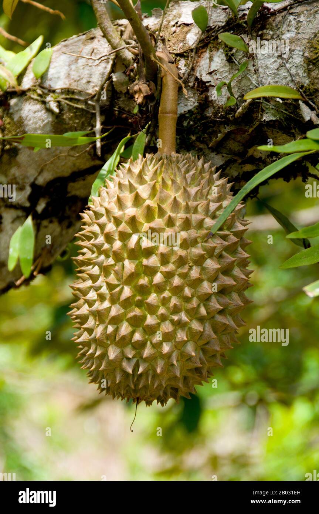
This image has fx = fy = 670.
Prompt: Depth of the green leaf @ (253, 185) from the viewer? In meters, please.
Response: About 0.483 meters.

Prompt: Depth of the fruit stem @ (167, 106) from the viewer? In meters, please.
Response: About 0.584 meters.

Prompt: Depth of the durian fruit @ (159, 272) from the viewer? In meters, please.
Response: About 0.513 meters.

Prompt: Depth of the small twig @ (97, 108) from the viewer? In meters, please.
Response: About 0.634 meters.

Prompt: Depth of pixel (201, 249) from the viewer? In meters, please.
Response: About 0.518 meters.

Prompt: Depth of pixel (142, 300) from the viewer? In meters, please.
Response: About 0.515 meters.

